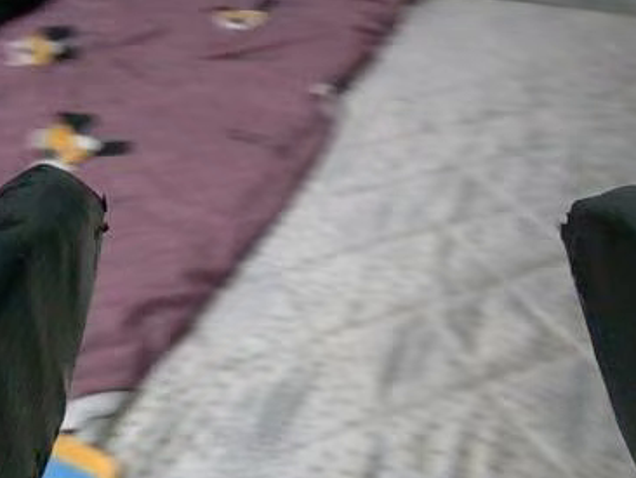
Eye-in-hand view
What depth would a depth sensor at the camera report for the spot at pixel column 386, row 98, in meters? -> 1.03 meters
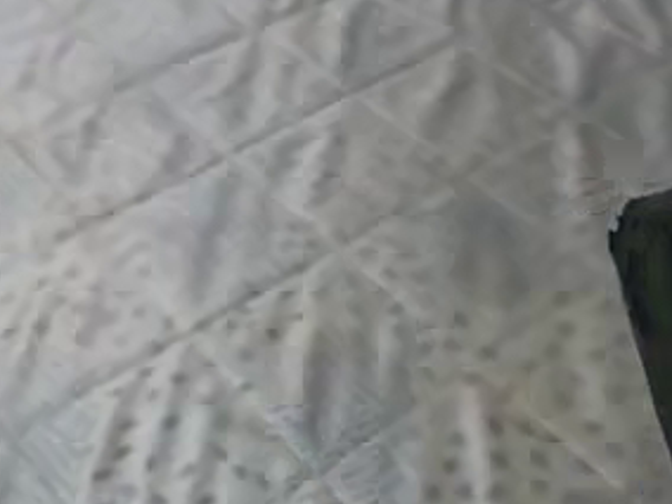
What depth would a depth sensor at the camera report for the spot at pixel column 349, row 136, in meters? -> 0.61 meters
